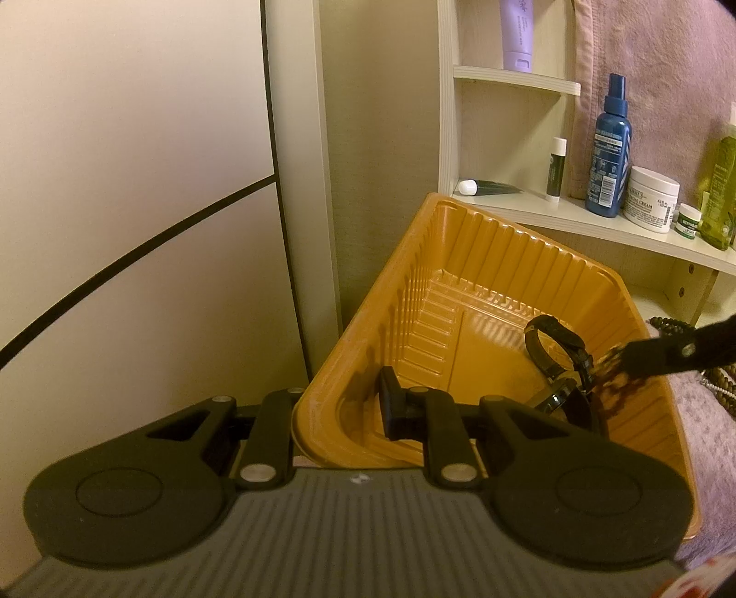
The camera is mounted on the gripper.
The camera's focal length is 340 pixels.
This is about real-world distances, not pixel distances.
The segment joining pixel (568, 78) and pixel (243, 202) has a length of 41 centimeters.
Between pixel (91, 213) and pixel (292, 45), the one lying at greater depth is pixel (292, 45).
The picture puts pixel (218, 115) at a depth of 30 centimeters.
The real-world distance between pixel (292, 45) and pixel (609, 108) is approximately 36 centimeters.
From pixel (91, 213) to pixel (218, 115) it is 17 centimeters.
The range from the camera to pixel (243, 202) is 37 centimeters.
